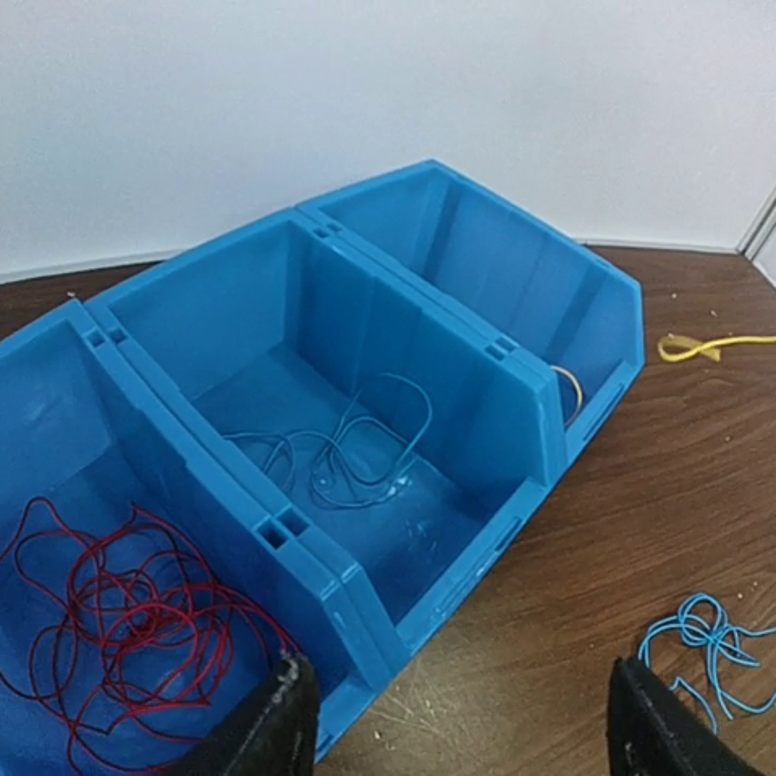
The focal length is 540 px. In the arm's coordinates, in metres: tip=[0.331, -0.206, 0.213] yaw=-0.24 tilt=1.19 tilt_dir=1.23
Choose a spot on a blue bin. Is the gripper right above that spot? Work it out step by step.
Blue bin: pixel (459, 275)
Going straight down, the gripper lands at: (365, 764)
Error right in the picture ≈ 0.037 m
Error up in the picture ≈ 0.375 m
Picture right, in the arm's axes = (cos(yaw), sin(yaw)) = (cos(-0.24), sin(-0.24)) = (0.971, -0.238)
Picture up, in the arm's axes = (-sin(yaw), cos(yaw)) = (0.238, 0.971)
Move = error right × picture right + error up × picture up = 0.037 × (0.971, -0.238) + 0.375 × (0.238, 0.971) = (0.125, 0.355) m
New position = tip + move = (0.331, -0.206) + (0.125, 0.355) = (0.456, 0.149) m
Distance to move = √(0.125² + 0.355²) = 0.376 m
Lined up (within 0.02 m)? 0.376 ≥ 0.02, so no
